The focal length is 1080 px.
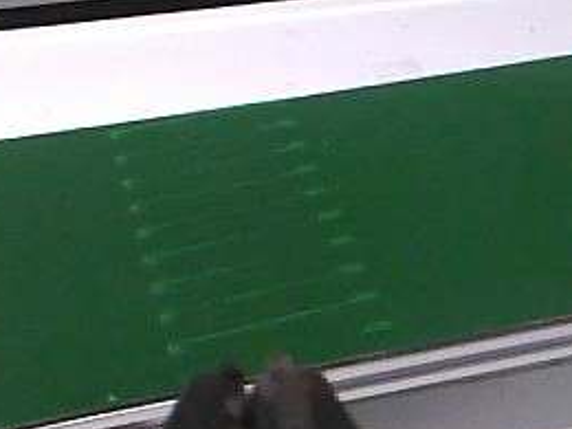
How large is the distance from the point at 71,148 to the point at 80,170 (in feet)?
0.046

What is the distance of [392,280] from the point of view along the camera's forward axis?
0.401 m

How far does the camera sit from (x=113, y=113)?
1.895ft

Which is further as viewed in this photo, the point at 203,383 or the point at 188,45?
the point at 188,45

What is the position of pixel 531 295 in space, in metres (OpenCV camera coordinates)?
(0.089, 0.030, 0.398)

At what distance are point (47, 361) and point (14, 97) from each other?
9.92 inches

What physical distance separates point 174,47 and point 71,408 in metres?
0.314

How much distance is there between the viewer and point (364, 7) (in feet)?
2.177

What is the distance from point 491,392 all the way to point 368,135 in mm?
120

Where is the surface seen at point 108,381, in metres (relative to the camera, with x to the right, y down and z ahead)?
(-0.060, 0.056, 0.363)

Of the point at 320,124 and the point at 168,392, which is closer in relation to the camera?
the point at 168,392

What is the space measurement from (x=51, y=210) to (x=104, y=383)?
9.0 cm

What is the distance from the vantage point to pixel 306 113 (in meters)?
0.474

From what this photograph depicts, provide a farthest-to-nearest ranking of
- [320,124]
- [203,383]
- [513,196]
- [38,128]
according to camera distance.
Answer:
1. [38,128]
2. [320,124]
3. [513,196]
4. [203,383]

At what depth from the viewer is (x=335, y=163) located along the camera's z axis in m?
0.449

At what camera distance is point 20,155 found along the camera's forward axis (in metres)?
0.445

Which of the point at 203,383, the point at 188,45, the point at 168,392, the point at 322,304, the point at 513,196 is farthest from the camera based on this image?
the point at 188,45

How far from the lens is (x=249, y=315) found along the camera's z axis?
38.6cm

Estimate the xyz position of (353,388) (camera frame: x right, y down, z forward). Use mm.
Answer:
(24, 61, 383)

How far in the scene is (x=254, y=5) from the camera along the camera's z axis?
0.661 metres

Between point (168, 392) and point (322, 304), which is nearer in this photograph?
point (168, 392)

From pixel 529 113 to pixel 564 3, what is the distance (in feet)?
0.741

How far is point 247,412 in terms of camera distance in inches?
4.58
